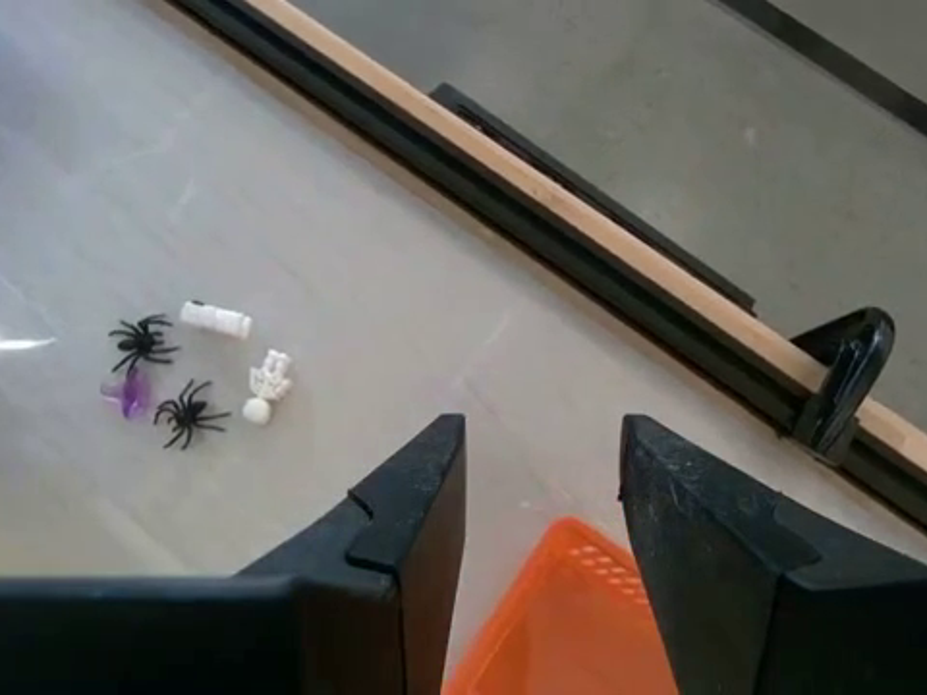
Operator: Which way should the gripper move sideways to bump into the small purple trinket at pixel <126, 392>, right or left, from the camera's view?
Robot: left
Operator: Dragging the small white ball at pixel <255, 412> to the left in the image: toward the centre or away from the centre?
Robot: away from the centre
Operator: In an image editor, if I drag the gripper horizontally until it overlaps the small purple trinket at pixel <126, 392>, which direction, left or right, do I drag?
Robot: left
